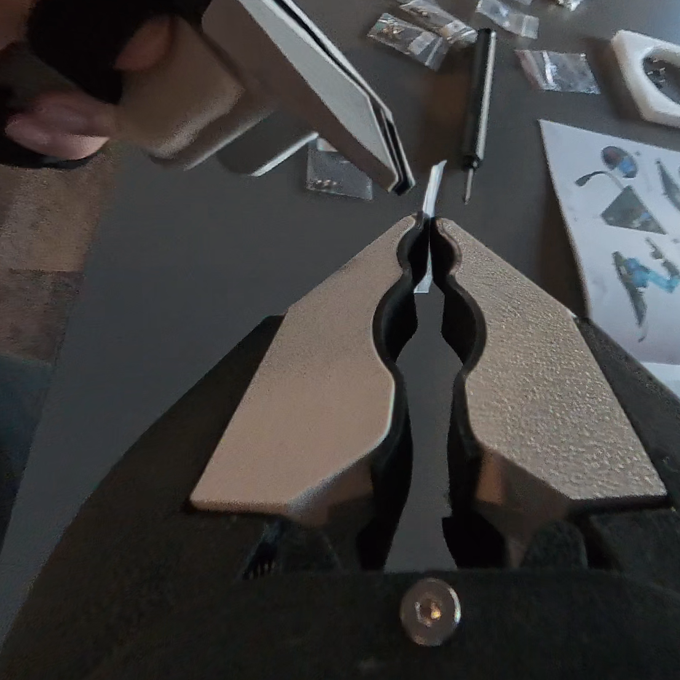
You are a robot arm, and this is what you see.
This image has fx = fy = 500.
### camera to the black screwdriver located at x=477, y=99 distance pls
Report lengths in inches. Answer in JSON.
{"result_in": 13.3}

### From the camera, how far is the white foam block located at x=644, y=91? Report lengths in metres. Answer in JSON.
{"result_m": 0.384}

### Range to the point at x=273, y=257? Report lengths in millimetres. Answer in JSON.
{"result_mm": 282}

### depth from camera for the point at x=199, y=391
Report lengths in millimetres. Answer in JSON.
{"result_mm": 89}

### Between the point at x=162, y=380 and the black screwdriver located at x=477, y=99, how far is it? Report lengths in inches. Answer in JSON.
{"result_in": 11.1}

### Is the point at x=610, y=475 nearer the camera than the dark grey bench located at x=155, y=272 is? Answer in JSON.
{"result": true}

